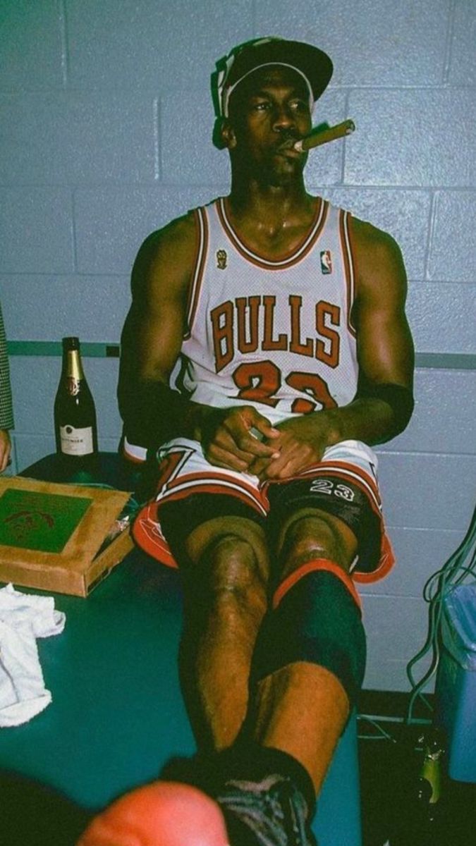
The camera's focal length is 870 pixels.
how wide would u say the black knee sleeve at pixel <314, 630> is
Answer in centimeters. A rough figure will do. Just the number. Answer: 18
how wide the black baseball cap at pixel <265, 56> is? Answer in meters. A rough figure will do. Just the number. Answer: 0.19
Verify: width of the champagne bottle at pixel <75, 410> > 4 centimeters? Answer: Yes
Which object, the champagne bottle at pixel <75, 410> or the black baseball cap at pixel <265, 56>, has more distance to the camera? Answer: champagne bottle
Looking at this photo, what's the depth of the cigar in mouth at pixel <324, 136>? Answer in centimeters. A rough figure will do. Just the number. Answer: 183
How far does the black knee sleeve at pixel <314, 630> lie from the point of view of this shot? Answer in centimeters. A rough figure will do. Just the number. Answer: 132
